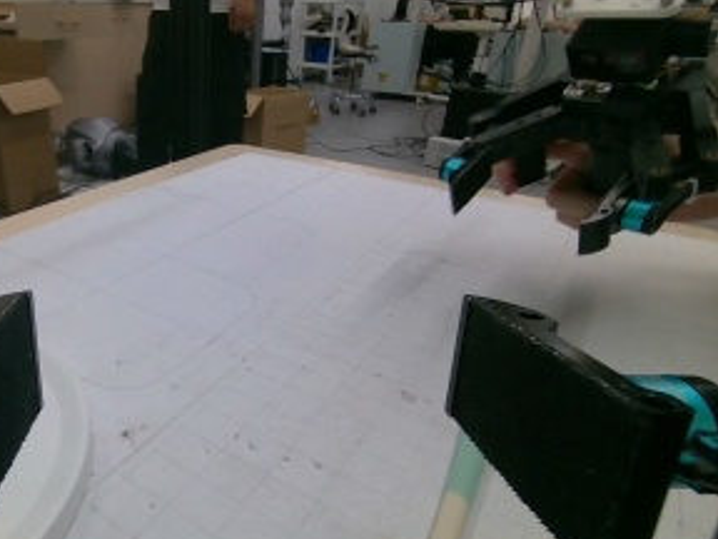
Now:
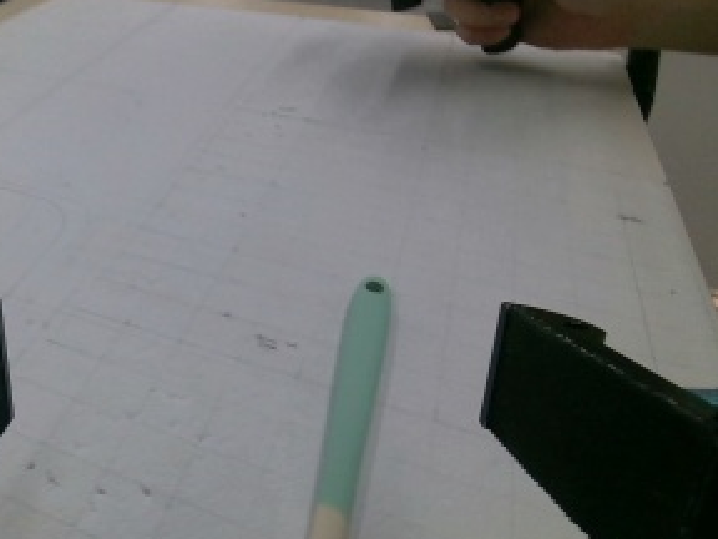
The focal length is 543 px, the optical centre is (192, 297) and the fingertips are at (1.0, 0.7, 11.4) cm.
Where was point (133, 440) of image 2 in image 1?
[308, 435]
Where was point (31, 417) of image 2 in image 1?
[235, 409]
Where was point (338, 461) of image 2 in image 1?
[462, 471]
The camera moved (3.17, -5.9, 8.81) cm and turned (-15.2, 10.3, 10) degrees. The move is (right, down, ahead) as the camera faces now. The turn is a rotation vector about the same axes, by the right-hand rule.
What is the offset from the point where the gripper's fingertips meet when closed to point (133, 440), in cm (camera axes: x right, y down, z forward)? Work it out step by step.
In image 1: (308, 435)
Lens distortion: small
With the camera's turn undone = (308, 435) rotated by (15.2, -10.3, -10) degrees = (216, 274)
Disparity in y = 274 − 440 = -166 px
Pixels from centre = 274 − 297 = -23 px
Depth = (focal length × move down − pixels from centre × move ahead) / disparity = (543 × (-5.9) − (-23) × 8.81) / (-166) = (-3203.7 − (-202.63)) / (-166) = -3001.07 / (-166) = 18.1 cm
Right of the camera = (x − centre x) × depth / focal length = (133 − 192) × 18.1 / 543 = -2.0 cm
Down from the camera = (y − centre y) × depth / focal length = (440 − 297) × 18.1 / 543 = 4.8 cm
Offset = (right, down, depth) − fingertips = (-2.0, 4.8, 18.1) − (1.0, 0.7, 11.4) = (-3.0, 4.1, 6.7) cm
Is that point where the fingertips would close? no
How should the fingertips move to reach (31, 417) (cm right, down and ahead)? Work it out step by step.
In image 1: (235, 409)
Lens distortion: small
With the camera's turn undone = (235, 409) rotated by (15.2, -10.3, -10) degrees = (143, 263)
Disparity in y = 263 − 417 = -154 px
Pixels from centre = 263 − 297 = -34 px
Depth = (focal length × move down − pixels from centre × move ahead) / disparity = (543 × (-5.9) − (-34) × 8.81) / (-154) = (-3203.7 − (-299.54)) / (-154) = -2904.16 / (-154) = 18.9 cm
Right of the camera = (x − centre x) × depth / focal length = (31 − 192) × 18.9 / 543 = -5.6 cm
Down from the camera = (y − centre y) × depth / focal length = (417 − 297) × 18.9 / 543 = 4.2 cm
Offset = (right, down, depth) − fingertips = (-5.6, 4.2, 18.9) − (1.0, 0.7, 11.4) = (-6.6, 3.5, 7.5) cm
Is that point where the fingertips would close? no
